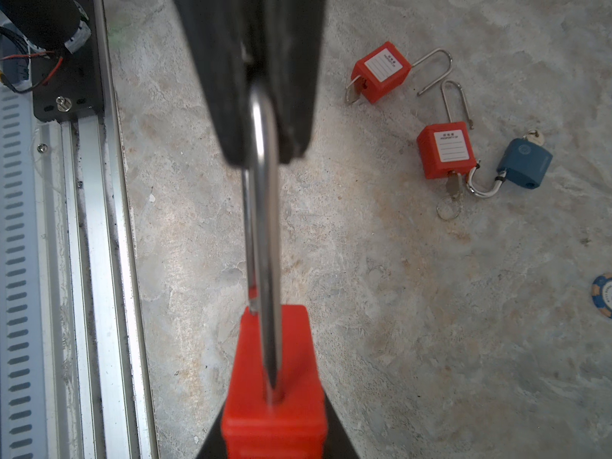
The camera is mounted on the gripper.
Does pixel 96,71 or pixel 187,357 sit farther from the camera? Pixel 96,71
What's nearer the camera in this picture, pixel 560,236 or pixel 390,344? Pixel 390,344
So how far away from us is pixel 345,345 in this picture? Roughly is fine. Approx. 9 inches
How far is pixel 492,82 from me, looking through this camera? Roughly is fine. Approx. 13 inches
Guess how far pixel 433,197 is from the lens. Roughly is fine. Approx. 11 inches
